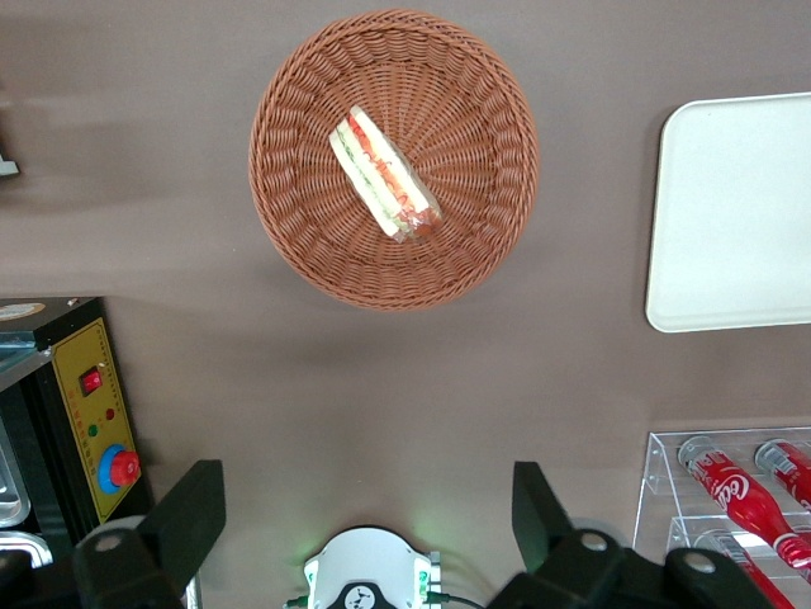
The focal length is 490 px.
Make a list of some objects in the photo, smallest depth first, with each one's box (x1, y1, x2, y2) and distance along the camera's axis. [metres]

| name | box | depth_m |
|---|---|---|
| wrapped sandwich | [329, 107, 441, 242] | 0.460 |
| round wicker basket | [250, 10, 540, 311] | 0.518 |
| red soda bottle | [678, 436, 811, 568] | 0.556 |
| white rectangular tray | [646, 93, 811, 332] | 0.577 |
| clear plastic bin | [634, 428, 811, 608] | 0.707 |

